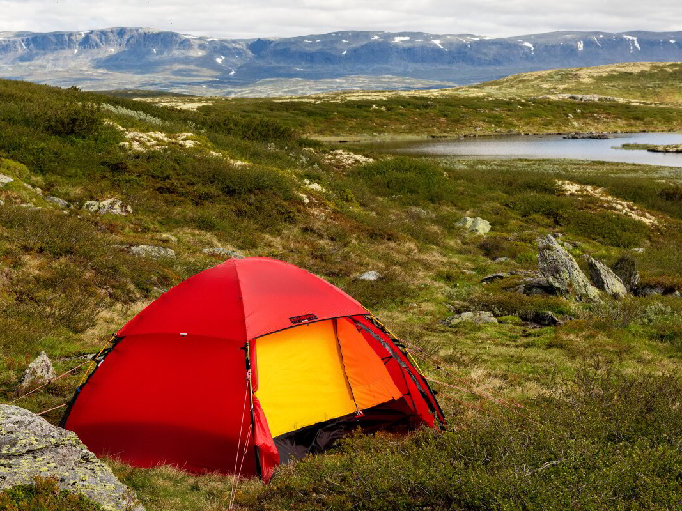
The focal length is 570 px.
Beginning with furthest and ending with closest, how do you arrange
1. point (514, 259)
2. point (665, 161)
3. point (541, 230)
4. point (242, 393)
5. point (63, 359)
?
point (665, 161), point (541, 230), point (514, 259), point (63, 359), point (242, 393)

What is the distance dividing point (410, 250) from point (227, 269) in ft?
41.9

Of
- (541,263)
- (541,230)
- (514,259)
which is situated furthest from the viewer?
(541,230)

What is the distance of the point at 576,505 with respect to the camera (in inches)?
181

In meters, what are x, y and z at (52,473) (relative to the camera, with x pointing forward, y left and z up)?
(5.22, 2.69, -2.03)

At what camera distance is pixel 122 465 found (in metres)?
6.59

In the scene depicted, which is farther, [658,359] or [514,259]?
[514,259]

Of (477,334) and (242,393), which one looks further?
(477,334)

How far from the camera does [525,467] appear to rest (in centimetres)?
513

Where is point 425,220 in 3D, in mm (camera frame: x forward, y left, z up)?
(25060, -3680, 1561)

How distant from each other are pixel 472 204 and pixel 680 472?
24915 millimetres

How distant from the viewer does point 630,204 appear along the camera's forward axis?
3047cm

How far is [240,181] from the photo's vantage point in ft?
71.6

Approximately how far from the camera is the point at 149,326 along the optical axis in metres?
7.87

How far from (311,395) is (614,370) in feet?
18.9

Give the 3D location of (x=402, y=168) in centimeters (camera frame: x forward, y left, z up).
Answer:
(3291, -352, 504)

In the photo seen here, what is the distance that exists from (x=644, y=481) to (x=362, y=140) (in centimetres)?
6782

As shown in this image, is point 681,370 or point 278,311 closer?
point 278,311

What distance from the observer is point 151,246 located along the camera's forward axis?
15.5m

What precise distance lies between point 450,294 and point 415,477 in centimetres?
1140

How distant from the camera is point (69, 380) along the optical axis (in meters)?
8.58

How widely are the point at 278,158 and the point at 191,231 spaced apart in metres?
11.1

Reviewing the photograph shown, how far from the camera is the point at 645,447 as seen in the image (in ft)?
19.3
